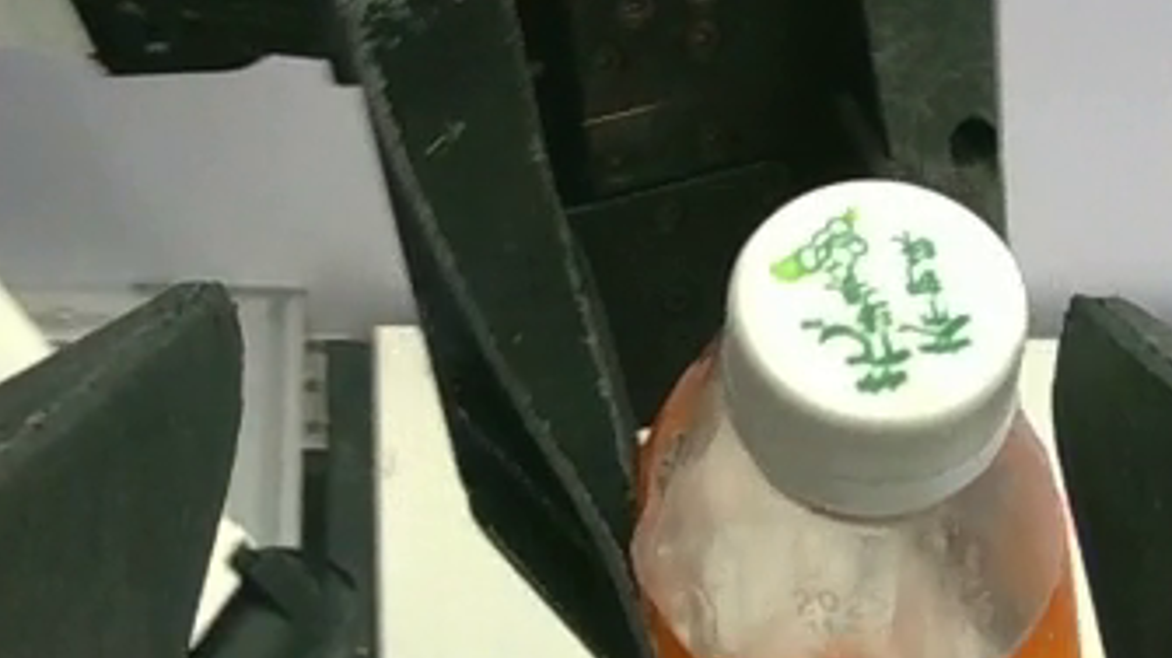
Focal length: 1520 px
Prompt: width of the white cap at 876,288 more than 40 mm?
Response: no

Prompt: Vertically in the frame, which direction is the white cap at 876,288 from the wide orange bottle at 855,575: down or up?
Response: up

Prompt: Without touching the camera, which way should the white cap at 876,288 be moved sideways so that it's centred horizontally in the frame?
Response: left

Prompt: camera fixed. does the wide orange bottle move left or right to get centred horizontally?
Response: left

